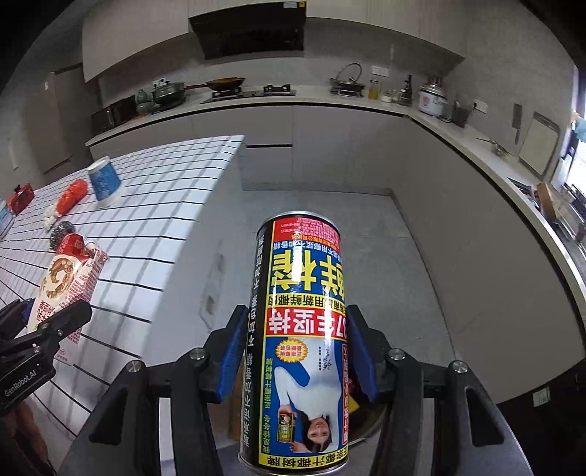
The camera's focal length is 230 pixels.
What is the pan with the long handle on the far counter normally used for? It is normally used for frying or cooking food on a stove.
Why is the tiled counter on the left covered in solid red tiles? The tiles on that counter are not red; they are white with dark lines between them.
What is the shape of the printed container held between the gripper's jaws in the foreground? A tall cylinder.
What distance separates the tall printed drink can seen at 299,330 from the surface at 409,171? ~169 centimetres.
